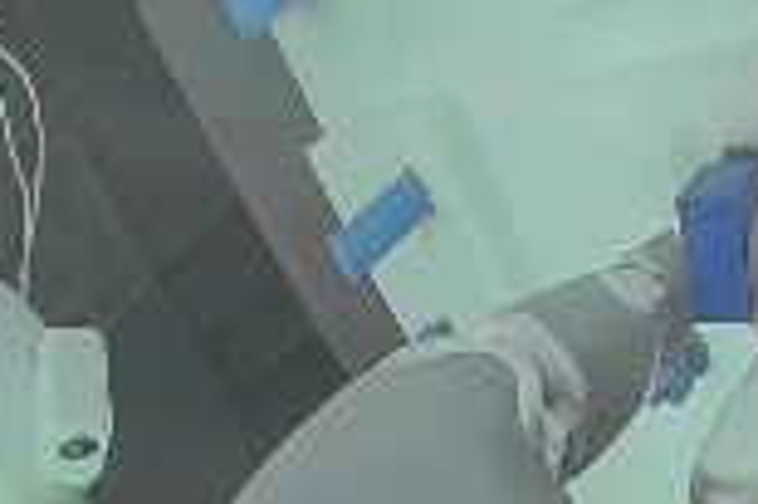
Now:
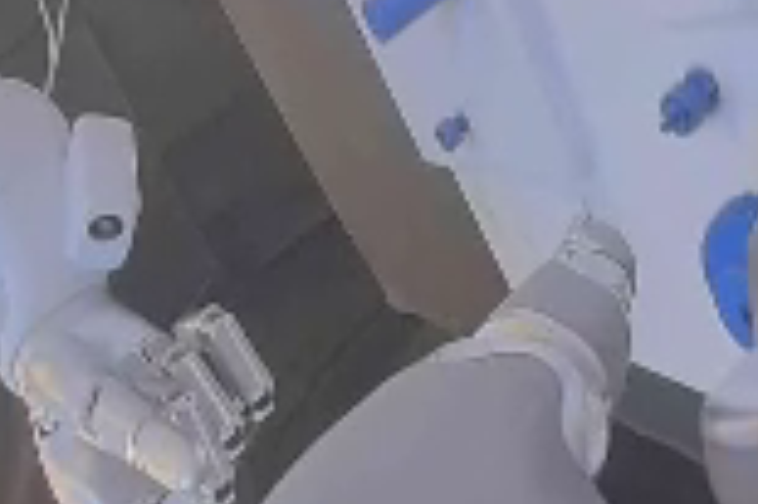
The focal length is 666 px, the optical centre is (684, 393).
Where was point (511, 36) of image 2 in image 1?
[488, 271]
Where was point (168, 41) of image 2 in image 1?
[159, 159]
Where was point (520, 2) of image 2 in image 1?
[496, 239]
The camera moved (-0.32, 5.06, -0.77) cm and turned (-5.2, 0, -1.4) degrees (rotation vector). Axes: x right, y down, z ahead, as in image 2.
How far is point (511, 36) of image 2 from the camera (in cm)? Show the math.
Match in image 1: (488, 271)
Lens distortion: too large to triangulate
Depth: about 23.3 cm
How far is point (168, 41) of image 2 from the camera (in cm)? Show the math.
Match in image 1: (159, 159)
Lens distortion: too large to triangulate
Depth: about 74.7 cm
